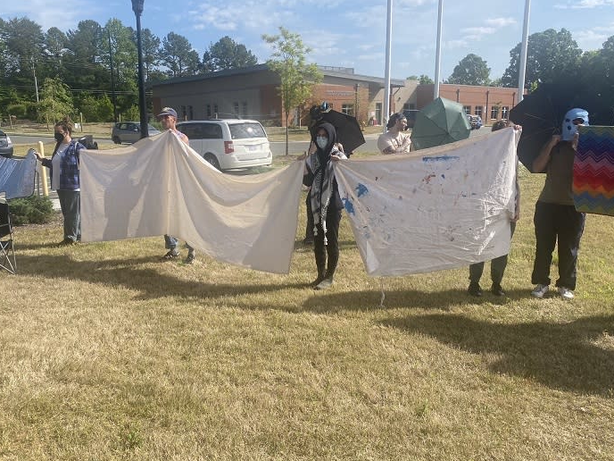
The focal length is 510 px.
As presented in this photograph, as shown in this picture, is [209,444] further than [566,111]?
No

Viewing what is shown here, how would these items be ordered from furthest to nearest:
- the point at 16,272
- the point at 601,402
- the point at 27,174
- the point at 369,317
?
the point at 27,174 → the point at 16,272 → the point at 369,317 → the point at 601,402

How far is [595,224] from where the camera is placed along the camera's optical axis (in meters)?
9.18

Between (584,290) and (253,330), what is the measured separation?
12.3 feet

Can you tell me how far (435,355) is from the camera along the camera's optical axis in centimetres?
421

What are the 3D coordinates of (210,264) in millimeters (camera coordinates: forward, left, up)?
(6849, 1310, -453)

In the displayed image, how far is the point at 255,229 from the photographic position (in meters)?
5.62

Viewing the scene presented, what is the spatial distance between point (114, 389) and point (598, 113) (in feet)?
16.8

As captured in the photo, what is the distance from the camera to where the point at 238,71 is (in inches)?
2012

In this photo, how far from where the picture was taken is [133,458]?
2.86 meters

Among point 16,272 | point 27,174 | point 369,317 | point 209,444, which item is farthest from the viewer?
point 27,174

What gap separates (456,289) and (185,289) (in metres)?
3.09

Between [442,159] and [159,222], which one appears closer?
[442,159]

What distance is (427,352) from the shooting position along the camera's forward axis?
4241mm

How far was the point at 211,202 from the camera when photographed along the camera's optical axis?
596 centimetres

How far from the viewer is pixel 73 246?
25.3 ft

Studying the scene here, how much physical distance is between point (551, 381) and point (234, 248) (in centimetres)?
339

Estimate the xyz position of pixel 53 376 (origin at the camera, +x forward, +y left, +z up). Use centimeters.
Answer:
(378, 192, -110)

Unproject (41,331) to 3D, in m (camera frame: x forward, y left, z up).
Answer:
(4.60, 2.44, -0.92)

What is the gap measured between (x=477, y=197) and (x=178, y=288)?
3389 mm

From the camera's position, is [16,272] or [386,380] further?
[16,272]

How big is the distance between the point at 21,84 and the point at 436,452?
87648 millimetres

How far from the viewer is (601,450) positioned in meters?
3.02
